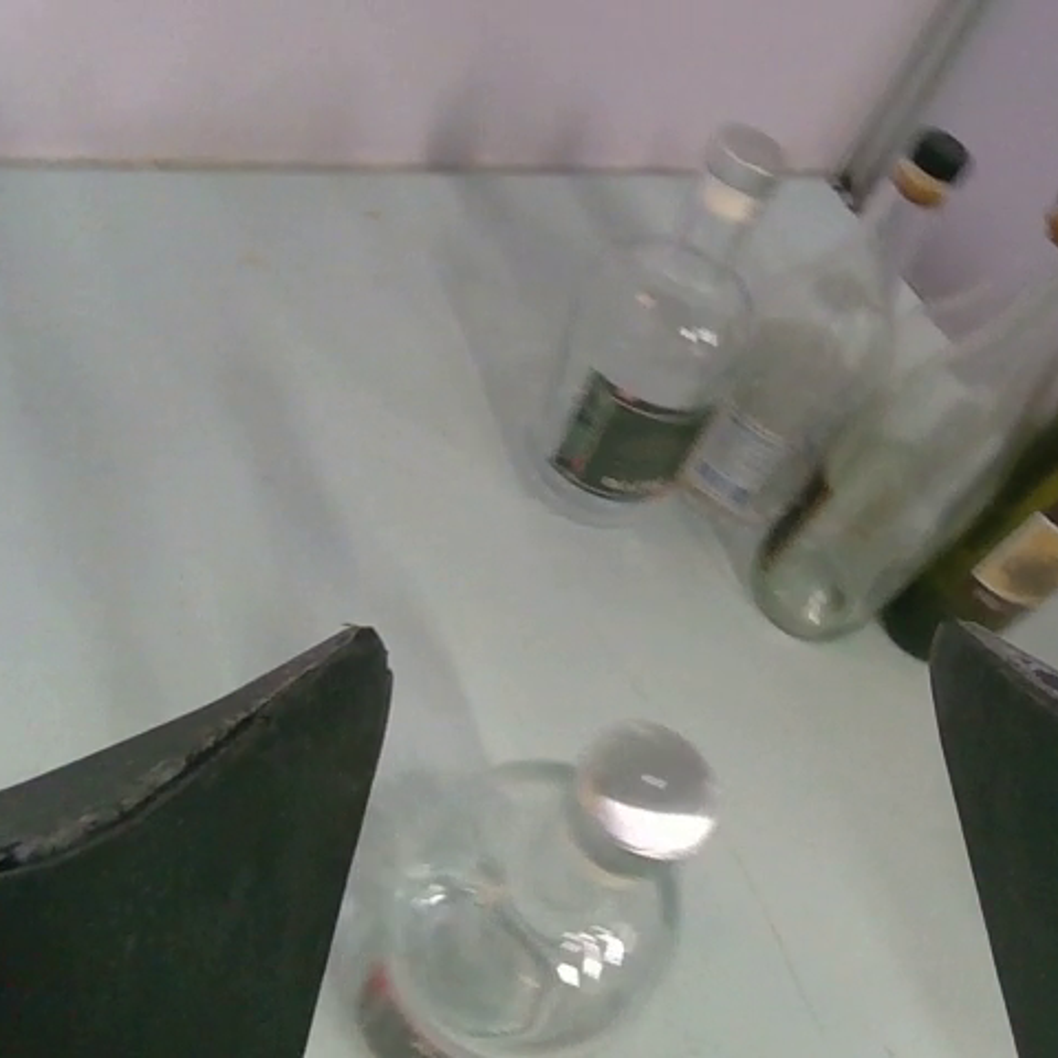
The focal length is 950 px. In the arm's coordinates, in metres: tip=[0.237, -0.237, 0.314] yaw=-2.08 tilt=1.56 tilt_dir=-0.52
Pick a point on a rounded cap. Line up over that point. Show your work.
Rounded cap: at (642, 772)
Going straight down, the gripper lands at: (432, 948)
Offset right in the picture ≈ 0.025 m
Offset up in the picture ≈ 0.014 m
Picture right, in the arm's axes = (cos(yaw), sin(yaw)) = (cos(-2.08), sin(-2.08)) = (-0.487, -0.873)
Picture up, in the arm's axes = (-sin(yaw), cos(yaw)) = (0.873, -0.487)
Move = offset right * picture right + offset up * picture up = 0.025 * (-0.487, -0.873) + 0.014 * (0.873, -0.487) = (0.000, -0.029) m
New position = tip + move = (0.237, -0.237) + (0.000, -0.029) = (0.237, -0.266) m
Distance to move = sqrt(0.000^2 + (-0.029)^2) = 0.029 m
Lined up to begin with (within 0.02 m)? 0.029 >= 0.02, so no
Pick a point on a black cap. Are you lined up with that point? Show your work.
Black cap: at (942, 155)
Going straight down, the gripper lands at: (432, 948)
Offset right in the picture ≈ 0.157 m
Offset up in the picture ≈ 0.320 m
Picture right, in the arm's axes = (cos(yaw), sin(yaw)) = (cos(-2.08), sin(-2.08)) = (-0.487, -0.873)
Picture up, in the arm's axes = (-sin(yaw), cos(yaw)) = (0.873, -0.487)
Move = offset right * picture right + offset up * picture up = 0.157 * (-0.487, -0.873) + 0.320 * (0.873, -0.487) = (0.203, -0.293) m
New position = tip + move = (0.237, -0.237) + (0.203, -0.293) = (0.440, -0.530) m
Distance to move = sqrt(0.203^2 + (-0.293)^2) = 0.356 m
Lined up (within 0.02 m)? 0.356 >= 0.02, so no
